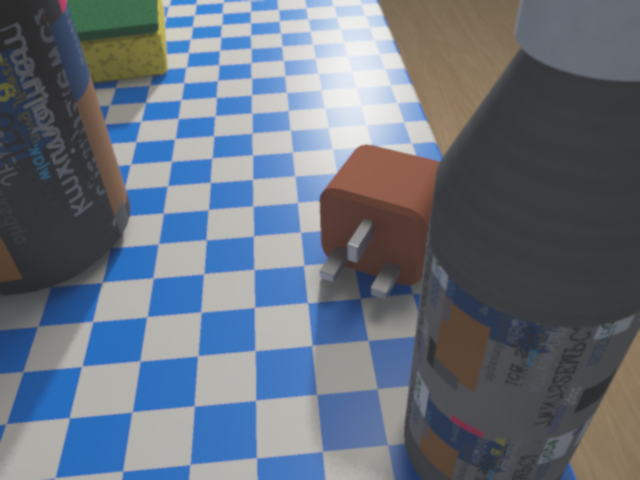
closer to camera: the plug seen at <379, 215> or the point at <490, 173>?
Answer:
the point at <490, 173>
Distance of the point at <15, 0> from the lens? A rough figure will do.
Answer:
19 centimetres
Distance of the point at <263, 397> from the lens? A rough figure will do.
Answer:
21 centimetres
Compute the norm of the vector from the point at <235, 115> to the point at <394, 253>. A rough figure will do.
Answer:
16 centimetres
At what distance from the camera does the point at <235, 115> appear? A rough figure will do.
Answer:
35 centimetres
